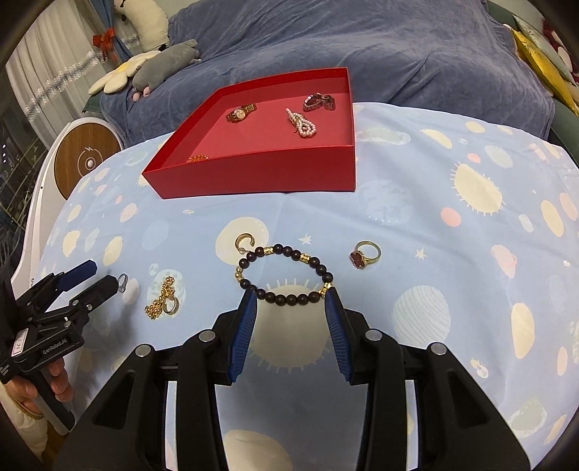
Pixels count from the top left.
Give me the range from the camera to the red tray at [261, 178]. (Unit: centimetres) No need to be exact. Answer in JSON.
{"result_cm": 20}
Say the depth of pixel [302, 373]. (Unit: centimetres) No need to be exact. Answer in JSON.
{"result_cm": 13}
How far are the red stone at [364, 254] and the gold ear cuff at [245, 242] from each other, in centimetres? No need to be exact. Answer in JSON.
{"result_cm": 10}
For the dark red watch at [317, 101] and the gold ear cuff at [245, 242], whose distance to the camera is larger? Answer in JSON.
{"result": "dark red watch"}
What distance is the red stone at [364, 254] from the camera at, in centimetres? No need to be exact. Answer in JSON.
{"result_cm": 16}
